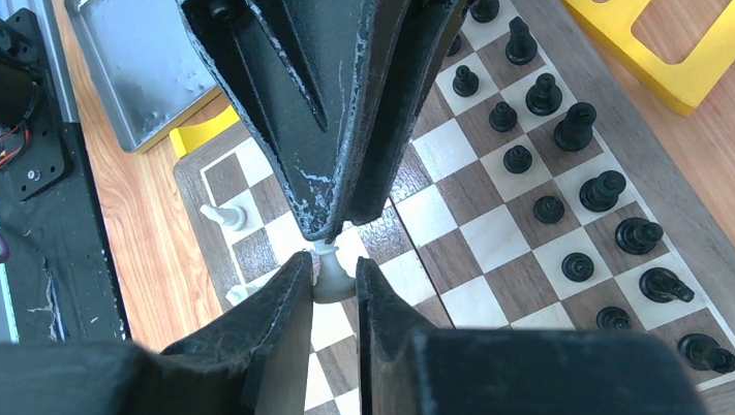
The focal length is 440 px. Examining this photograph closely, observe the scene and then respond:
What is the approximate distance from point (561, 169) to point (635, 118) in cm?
4.6

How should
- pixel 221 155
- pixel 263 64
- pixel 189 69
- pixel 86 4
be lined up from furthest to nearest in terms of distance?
1. pixel 86 4
2. pixel 189 69
3. pixel 221 155
4. pixel 263 64

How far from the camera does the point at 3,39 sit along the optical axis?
1.444 feet

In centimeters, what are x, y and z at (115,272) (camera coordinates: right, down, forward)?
(-22.3, 5.7, 38.2)

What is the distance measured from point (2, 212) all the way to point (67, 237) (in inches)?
3.73

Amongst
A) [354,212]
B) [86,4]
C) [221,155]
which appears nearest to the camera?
[354,212]

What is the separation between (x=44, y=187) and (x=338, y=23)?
0.41 metres

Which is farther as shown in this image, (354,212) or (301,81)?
(354,212)

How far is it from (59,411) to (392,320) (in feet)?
0.21

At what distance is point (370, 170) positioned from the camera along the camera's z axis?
0.502 feet

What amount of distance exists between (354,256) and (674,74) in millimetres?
210

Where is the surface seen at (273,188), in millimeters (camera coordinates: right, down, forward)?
(-66, -13, 309)

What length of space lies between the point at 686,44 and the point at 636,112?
62 mm

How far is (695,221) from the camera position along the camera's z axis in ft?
0.76

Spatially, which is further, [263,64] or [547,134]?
[547,134]

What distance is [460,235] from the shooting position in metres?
0.27

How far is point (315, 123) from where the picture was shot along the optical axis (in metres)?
0.13

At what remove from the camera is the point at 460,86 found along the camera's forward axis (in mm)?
272

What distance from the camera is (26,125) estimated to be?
0.41 metres

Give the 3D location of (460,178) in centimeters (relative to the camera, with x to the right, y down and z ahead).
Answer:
(5.6, -1.8, 27.0)

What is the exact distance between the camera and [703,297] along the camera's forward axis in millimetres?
225

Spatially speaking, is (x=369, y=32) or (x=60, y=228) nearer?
(x=369, y=32)

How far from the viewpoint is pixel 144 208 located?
37.5 centimetres
